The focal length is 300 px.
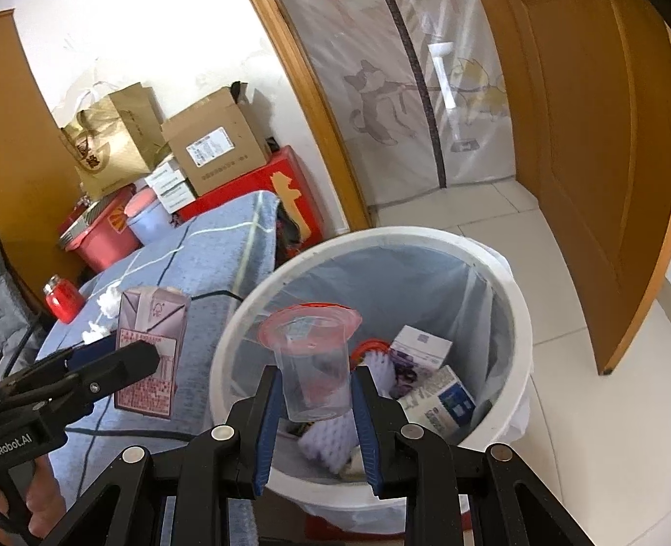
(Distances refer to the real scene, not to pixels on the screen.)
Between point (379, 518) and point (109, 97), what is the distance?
104.6 cm

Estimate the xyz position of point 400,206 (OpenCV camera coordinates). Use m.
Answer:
(0.300, -0.306, 1.338)

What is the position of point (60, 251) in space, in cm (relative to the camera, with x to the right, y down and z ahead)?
(-99.0, -11.3, 74.7)

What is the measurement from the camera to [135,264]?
0.506m

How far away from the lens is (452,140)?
115.7 cm

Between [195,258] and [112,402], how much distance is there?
0.219m

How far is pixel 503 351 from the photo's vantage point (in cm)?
18.1

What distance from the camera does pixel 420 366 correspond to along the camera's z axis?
24.4 cm

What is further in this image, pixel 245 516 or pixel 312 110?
pixel 312 110

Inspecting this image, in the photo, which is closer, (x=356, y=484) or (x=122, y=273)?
(x=356, y=484)

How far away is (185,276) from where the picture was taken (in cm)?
35.0

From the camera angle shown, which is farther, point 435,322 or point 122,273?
point 122,273

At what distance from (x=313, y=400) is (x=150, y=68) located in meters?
1.136

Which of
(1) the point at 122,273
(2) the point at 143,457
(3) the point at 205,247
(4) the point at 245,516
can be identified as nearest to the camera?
(2) the point at 143,457

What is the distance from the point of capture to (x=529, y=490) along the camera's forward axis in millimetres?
48

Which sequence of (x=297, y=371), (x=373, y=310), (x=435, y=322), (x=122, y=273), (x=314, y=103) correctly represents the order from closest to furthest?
1. (x=297, y=371)
2. (x=435, y=322)
3. (x=373, y=310)
4. (x=122, y=273)
5. (x=314, y=103)

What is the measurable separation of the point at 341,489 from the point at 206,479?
0.099 m

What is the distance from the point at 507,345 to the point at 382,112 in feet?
3.816

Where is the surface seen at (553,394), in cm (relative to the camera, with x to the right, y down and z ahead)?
(52.3, 26.5, 52.4)

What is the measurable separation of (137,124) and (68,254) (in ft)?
1.811

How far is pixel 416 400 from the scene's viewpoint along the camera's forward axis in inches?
8.31

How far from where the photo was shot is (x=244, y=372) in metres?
0.242

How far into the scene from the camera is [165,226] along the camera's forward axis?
88.2 centimetres
